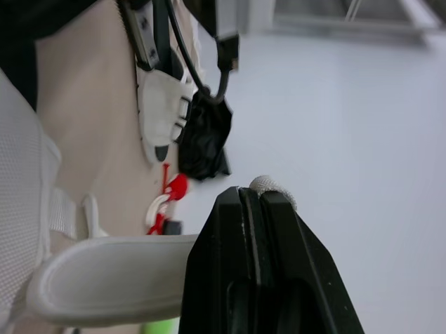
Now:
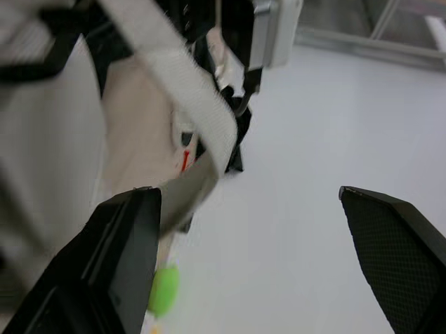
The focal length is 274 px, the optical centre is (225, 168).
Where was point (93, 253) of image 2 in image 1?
on the gripper
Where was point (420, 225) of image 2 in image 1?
on the gripper
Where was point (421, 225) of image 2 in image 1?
on the gripper
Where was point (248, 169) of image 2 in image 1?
[236, 168]
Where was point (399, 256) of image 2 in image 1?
on the gripper
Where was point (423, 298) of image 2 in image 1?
on the gripper
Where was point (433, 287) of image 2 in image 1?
on the gripper
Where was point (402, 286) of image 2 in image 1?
on the gripper
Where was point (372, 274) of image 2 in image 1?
on the gripper
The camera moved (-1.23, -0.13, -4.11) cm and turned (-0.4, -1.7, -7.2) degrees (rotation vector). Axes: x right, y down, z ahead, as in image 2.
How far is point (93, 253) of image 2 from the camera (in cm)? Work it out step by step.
In image 1: it moves with the camera, so can't triangulate
Depth by eye ≈ 5.9 cm
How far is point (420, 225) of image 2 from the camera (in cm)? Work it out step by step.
In image 1: it moves with the camera, so can't triangulate
Depth by eye ≈ 6.8 cm
